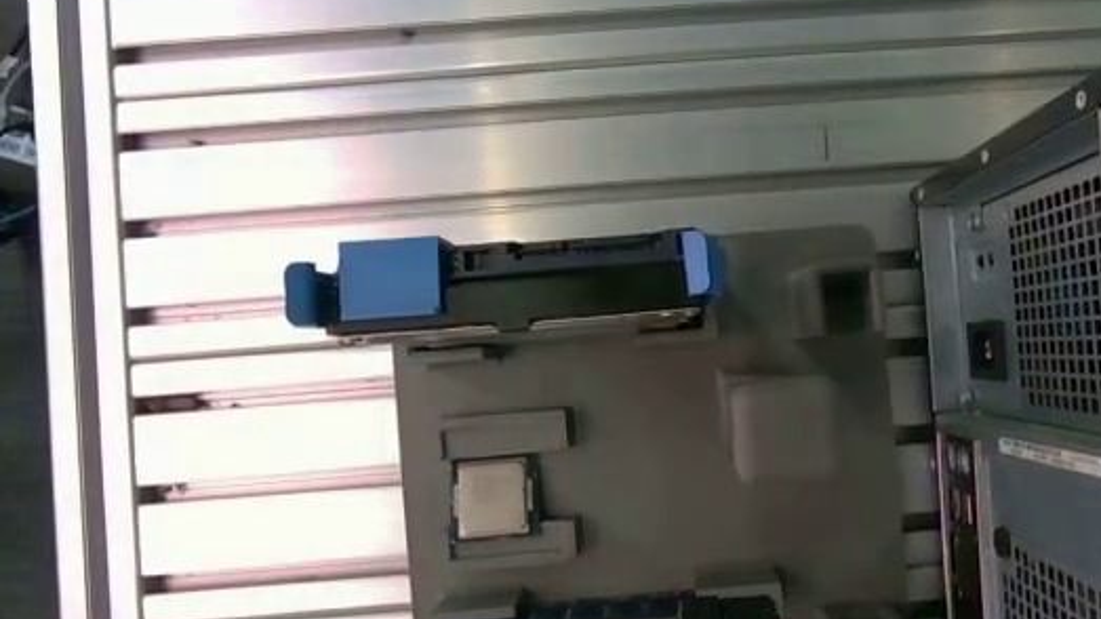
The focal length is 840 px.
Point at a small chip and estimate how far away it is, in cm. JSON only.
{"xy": [493, 493], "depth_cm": 35.7}
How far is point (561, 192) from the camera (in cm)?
38.1
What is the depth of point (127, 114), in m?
0.378
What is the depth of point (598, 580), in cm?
36.5
